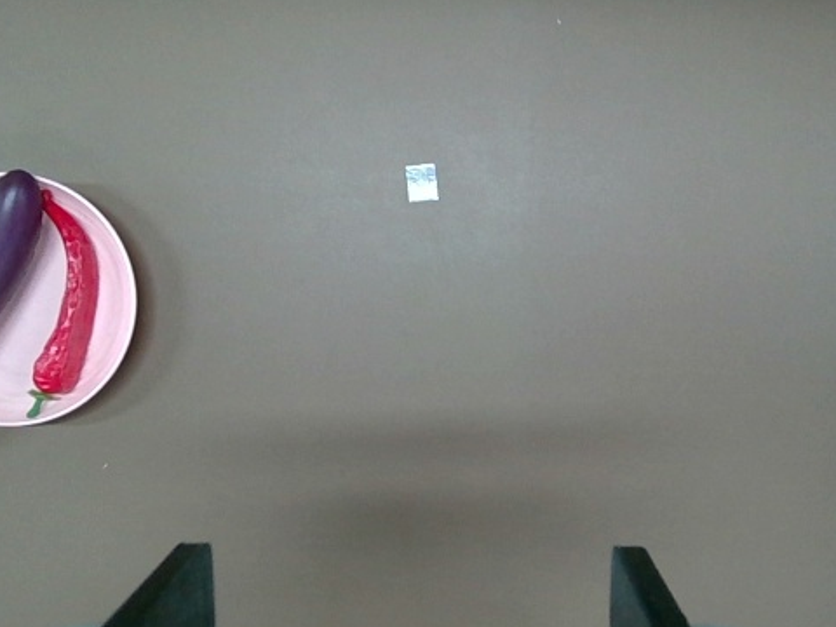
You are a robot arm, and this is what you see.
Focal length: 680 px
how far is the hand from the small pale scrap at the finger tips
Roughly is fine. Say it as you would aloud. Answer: Four hundred eighteen millimetres
